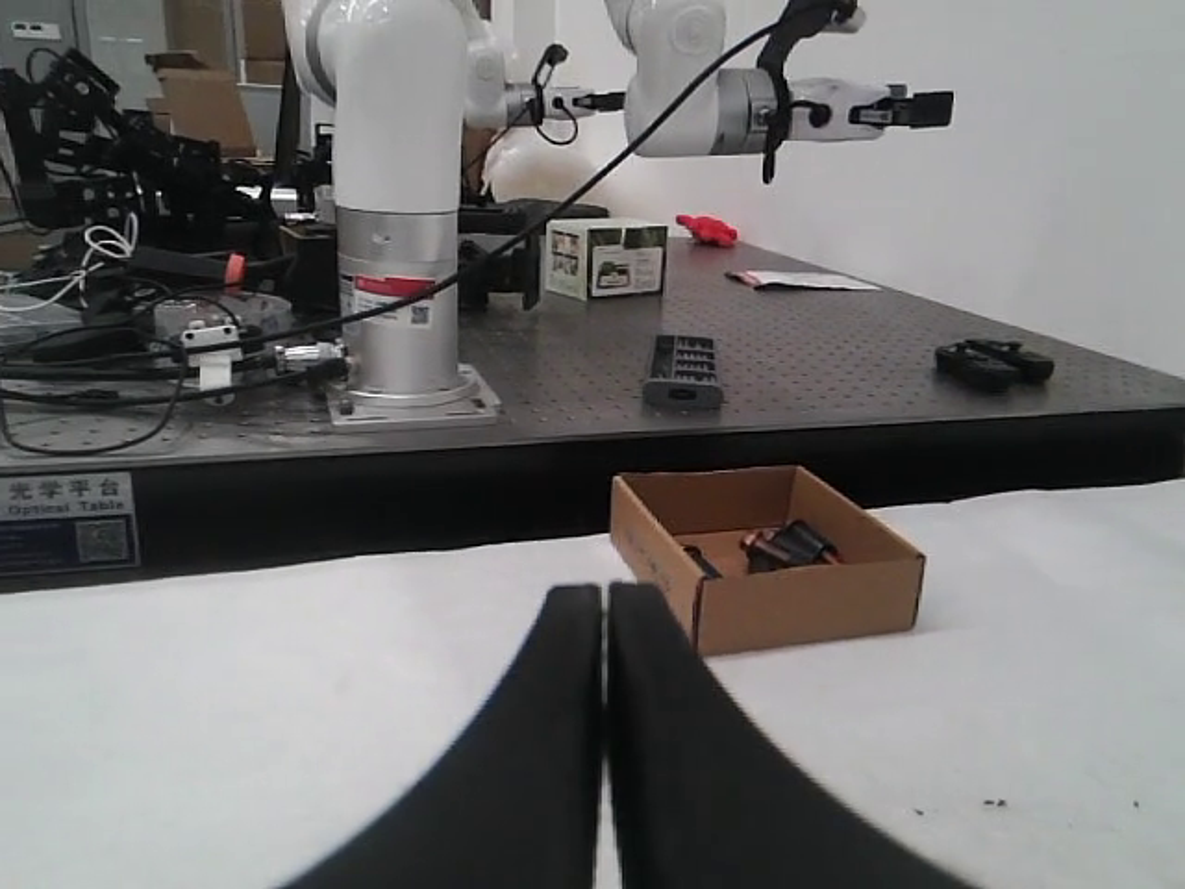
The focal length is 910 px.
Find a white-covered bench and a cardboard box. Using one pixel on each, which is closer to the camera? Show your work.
White-covered bench: at (223, 704), depth ≈ 46.2 cm
Cardboard box: at (817, 602), depth ≈ 53.6 cm
Compare the depths: 46.2 < 53.6
Closer to the camera: white-covered bench
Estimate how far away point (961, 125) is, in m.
1.26
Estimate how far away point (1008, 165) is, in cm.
118.9
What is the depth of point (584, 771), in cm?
8.2
